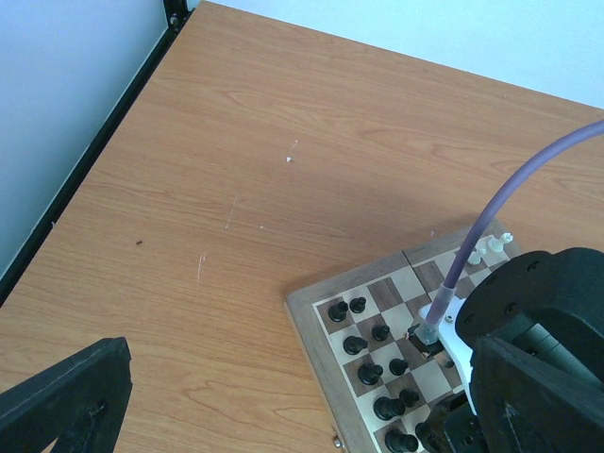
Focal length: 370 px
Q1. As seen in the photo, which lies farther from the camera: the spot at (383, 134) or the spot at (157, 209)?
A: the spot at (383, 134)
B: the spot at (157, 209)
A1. A: the spot at (383, 134)

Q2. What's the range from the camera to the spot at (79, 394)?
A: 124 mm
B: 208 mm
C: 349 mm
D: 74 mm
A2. D: 74 mm

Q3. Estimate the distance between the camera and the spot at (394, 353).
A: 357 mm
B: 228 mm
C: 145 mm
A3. A: 357 mm

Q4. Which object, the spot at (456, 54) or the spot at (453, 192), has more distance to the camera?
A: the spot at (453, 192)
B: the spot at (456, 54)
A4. B: the spot at (456, 54)

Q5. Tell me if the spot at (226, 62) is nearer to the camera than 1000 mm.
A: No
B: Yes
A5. B: Yes

